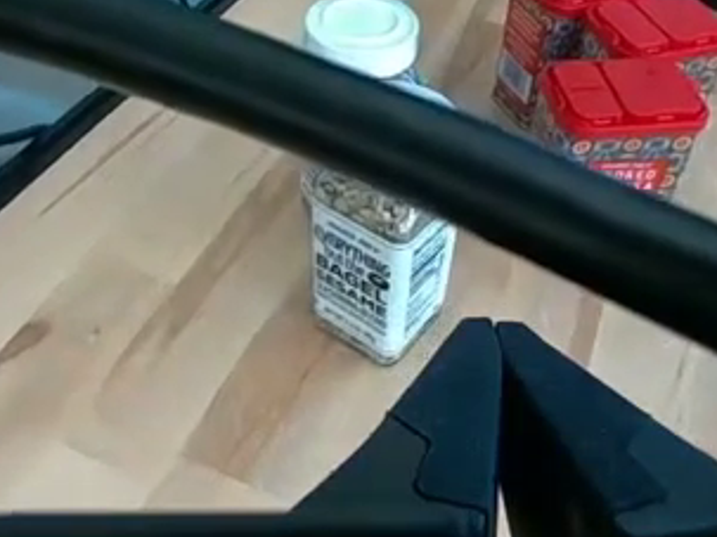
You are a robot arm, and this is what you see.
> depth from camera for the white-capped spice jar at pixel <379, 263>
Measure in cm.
27.2
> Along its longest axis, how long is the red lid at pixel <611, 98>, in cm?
6.6
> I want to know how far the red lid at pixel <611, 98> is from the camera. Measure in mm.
321
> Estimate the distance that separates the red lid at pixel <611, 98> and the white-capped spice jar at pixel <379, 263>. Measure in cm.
12.6
